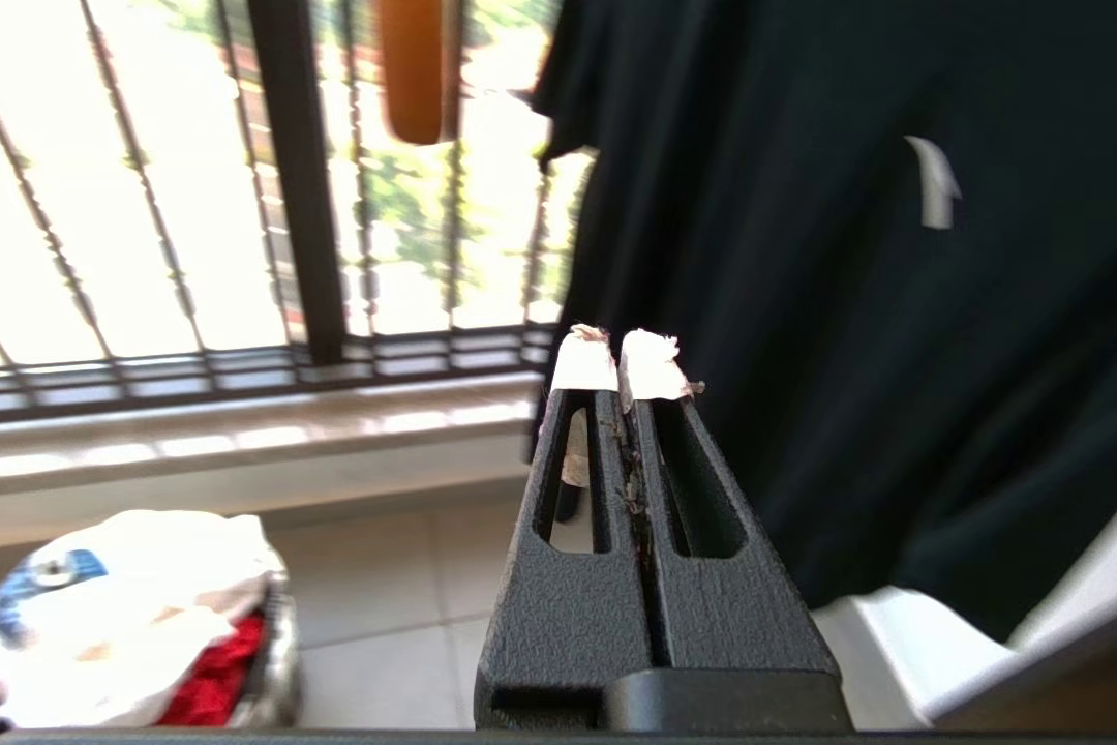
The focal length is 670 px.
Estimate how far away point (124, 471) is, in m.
1.097
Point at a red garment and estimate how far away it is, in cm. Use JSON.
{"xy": [204, 702], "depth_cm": 78.9}
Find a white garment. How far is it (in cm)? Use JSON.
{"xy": [116, 634], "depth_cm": 75.5}
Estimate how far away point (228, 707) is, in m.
0.810
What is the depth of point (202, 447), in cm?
111.7
